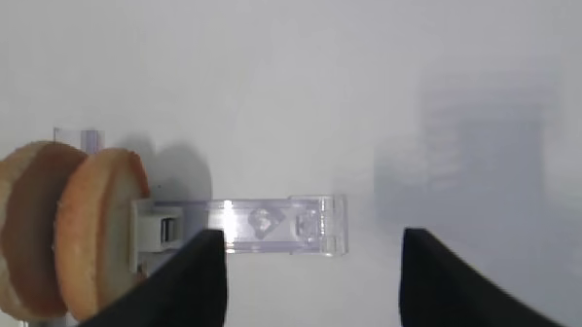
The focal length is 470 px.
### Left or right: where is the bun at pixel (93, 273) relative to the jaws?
Left

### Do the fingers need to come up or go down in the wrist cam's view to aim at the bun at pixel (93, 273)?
Down

